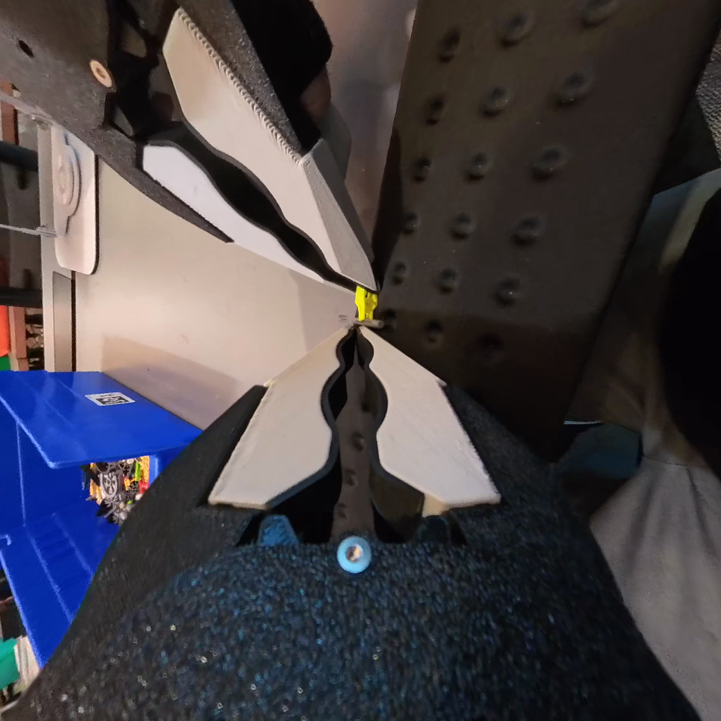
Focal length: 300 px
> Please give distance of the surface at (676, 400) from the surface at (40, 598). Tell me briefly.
The real-world distance between the surface at (676, 400) and the surface at (40, 598) is approximately 57 cm.
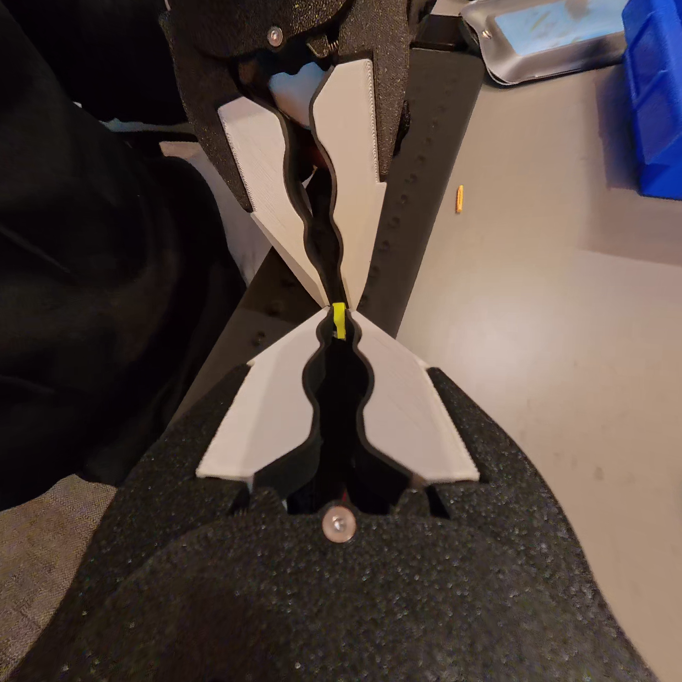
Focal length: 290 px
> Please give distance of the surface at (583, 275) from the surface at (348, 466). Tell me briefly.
The real-world distance between the surface at (583, 275) and the surface at (348, 466) is approximately 20 cm.
